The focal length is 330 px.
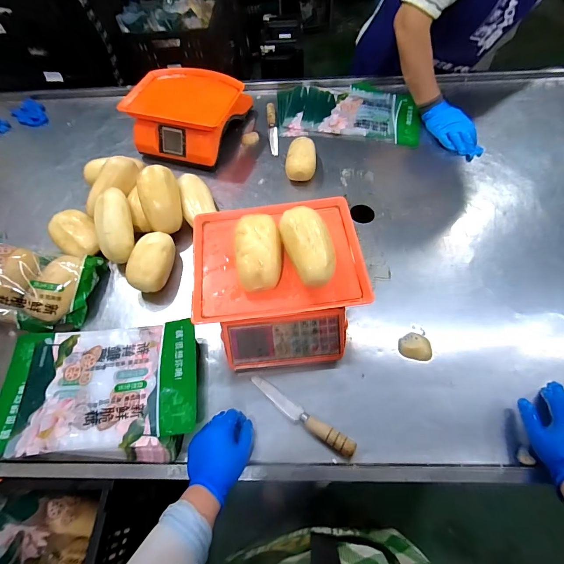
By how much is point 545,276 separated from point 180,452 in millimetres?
807

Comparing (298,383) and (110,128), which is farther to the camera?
(110,128)

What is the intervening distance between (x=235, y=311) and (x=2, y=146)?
107.4 centimetres

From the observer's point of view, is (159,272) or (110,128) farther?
(110,128)

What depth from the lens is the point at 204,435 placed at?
500mm

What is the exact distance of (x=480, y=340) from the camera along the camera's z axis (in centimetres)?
63.6

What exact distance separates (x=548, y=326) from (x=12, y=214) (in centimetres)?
127.9

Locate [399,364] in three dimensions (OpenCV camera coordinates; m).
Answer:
(0.218, 0.154, 0.611)

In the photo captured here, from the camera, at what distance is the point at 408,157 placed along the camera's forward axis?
3.054ft

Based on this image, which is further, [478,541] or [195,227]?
[478,541]

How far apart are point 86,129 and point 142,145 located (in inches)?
12.30

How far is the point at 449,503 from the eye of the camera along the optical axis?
124.4cm

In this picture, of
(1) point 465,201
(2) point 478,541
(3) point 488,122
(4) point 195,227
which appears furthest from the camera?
(2) point 478,541

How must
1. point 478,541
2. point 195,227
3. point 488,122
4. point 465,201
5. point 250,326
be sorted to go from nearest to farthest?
point 250,326 < point 195,227 < point 465,201 < point 488,122 < point 478,541

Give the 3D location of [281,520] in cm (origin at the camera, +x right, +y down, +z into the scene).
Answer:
(-0.1, 43.7, 60.1)

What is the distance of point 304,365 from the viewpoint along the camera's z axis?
60.8 centimetres

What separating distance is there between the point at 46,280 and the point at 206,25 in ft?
4.81

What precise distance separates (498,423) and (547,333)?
0.21 m

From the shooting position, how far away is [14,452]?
1.699 feet

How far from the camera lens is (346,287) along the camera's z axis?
1.839 ft

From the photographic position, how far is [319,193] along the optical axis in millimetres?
841

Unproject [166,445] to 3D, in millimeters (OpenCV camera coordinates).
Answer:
(-183, 259, 520)

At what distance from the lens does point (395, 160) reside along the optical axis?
0.93 meters
